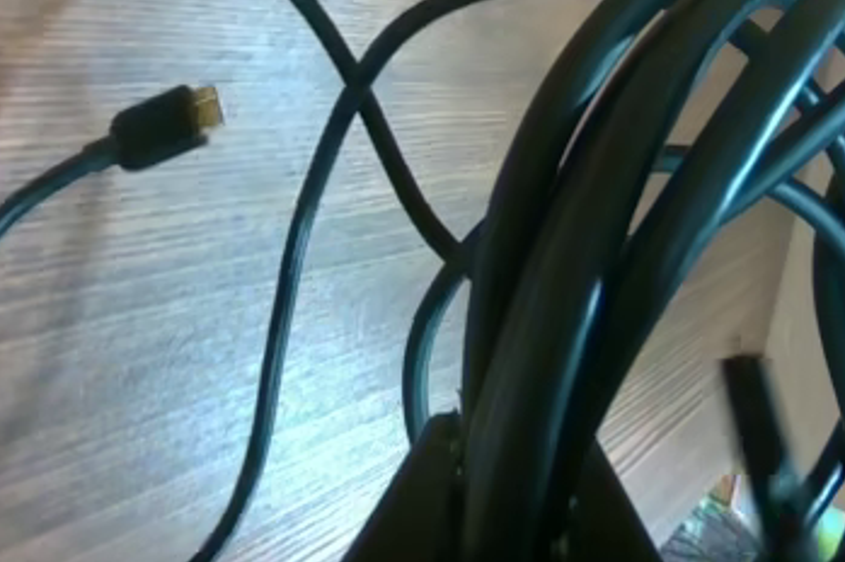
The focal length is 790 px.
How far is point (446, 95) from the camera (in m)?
0.325
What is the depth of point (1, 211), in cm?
19.5
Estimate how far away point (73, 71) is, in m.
0.203
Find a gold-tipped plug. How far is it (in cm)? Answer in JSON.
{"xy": [180, 115], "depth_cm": 21.1}
